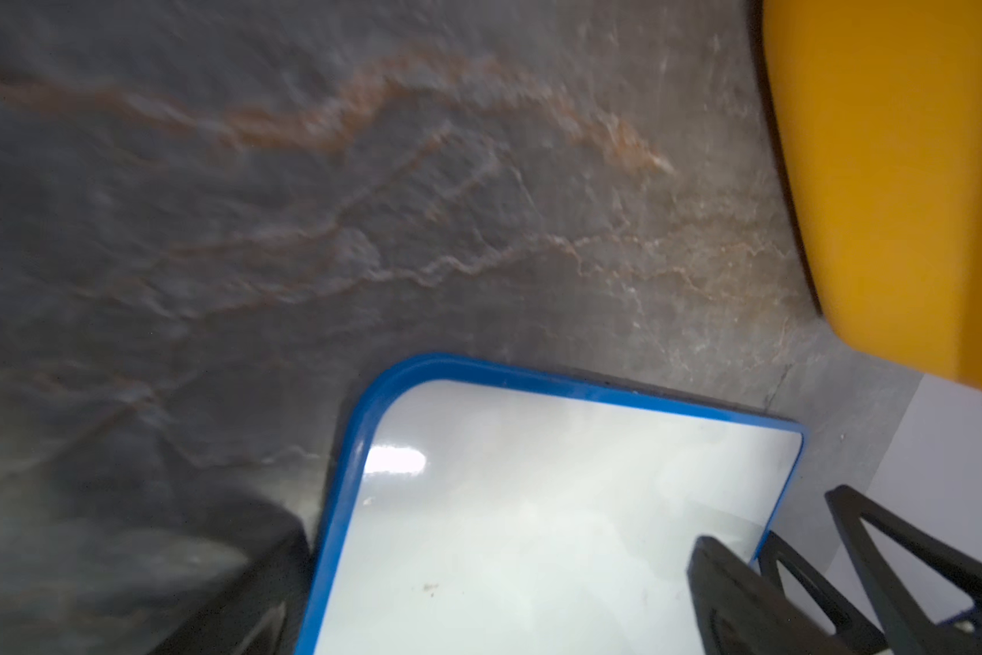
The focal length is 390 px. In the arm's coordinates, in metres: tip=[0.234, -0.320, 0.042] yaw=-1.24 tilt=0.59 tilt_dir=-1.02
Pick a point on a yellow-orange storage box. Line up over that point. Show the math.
Yellow-orange storage box: at (888, 179)
Where the gripper would land: (444, 502)
Error right in the picture ≈ 0.138 m
Error up in the picture ≈ 0.082 m
Picture right, in the arm's axes = (cos(yaw), sin(yaw)) = (cos(-1.24), sin(-1.24)) = (0.325, -0.946)
Picture up, in the arm's axes = (-sin(yaw), cos(yaw)) = (0.946, 0.325)
Move = error right · picture right + error up · picture up = 0.138 · (0.325, -0.946) + 0.082 · (0.946, 0.325) = (0.122, -0.104) m
New position = tip + move = (0.234, -0.320) + (0.122, -0.104) = (0.356, -0.424) m
Distance to move = √(0.122² + (-0.104)²) = 0.160 m
Lined up to begin with (within 0.02 m)? 0.160 ≥ 0.02, so no
